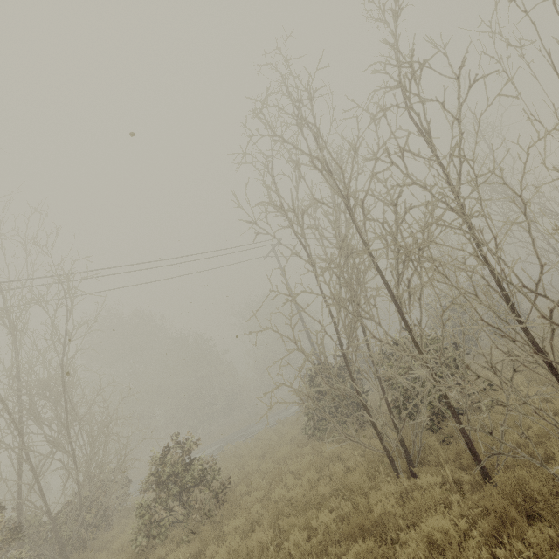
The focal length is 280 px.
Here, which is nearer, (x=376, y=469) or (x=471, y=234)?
(x=471, y=234)

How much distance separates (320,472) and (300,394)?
387 cm

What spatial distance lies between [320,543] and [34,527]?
1147 centimetres

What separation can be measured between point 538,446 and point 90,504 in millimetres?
15926

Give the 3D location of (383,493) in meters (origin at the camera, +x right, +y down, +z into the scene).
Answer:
(2.25, 4.66, 6.08)

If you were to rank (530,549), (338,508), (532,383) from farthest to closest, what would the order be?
(532,383) > (338,508) > (530,549)

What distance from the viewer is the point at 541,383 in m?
8.62

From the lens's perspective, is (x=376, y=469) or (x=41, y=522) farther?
(x=41, y=522)

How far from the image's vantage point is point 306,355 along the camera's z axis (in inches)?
300

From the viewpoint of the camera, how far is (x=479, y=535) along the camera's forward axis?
4438 millimetres

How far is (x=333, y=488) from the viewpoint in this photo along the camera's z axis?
25.5ft

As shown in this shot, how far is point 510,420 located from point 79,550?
14688mm

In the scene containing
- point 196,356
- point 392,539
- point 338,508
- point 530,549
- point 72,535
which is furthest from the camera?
point 196,356

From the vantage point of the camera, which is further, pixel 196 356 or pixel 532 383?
pixel 196 356

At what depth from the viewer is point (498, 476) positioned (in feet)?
15.1

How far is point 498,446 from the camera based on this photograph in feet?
20.4

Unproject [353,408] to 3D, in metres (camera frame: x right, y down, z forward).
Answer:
(3.49, 6.10, 13.23)

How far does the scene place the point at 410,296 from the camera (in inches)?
242

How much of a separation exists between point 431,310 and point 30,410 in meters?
21.1

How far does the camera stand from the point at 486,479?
5262mm

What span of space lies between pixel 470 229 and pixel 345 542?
19.7 feet

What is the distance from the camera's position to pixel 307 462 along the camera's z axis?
9.22 meters
